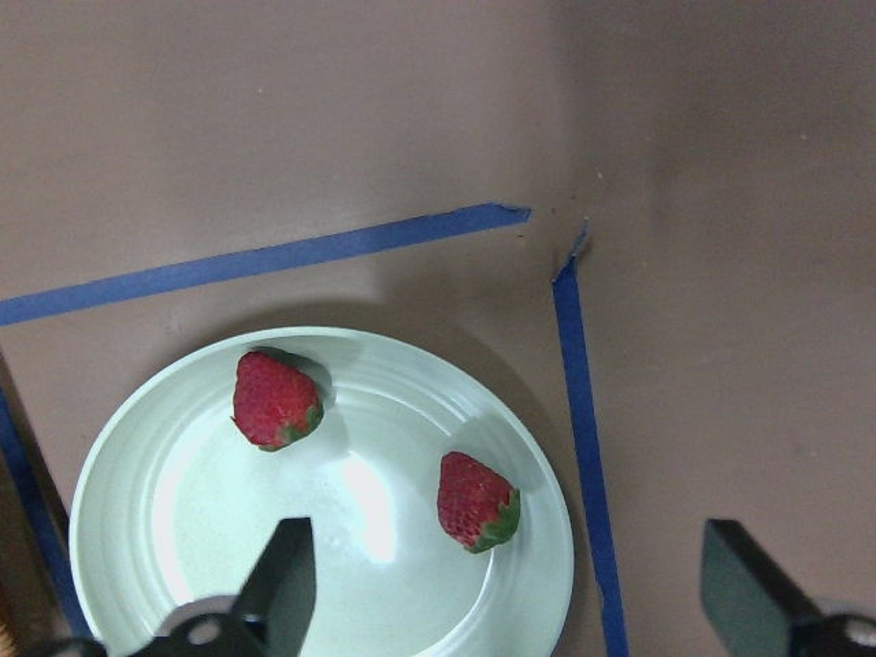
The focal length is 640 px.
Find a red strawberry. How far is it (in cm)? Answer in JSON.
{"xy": [479, 505], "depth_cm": 23.9}
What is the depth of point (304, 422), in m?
0.23
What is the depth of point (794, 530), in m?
0.28
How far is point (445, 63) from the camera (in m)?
0.23
